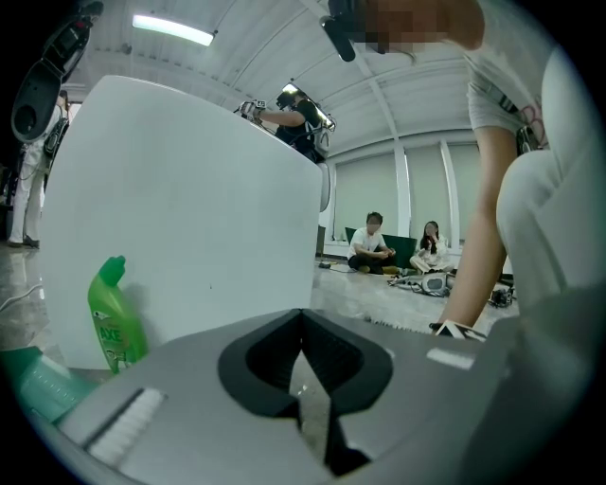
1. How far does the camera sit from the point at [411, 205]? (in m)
2.267
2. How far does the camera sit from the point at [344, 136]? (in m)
2.671
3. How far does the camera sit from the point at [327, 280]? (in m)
1.091
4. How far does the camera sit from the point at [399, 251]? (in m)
1.802
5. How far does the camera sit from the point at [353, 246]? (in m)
1.727
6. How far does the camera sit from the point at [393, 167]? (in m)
2.484
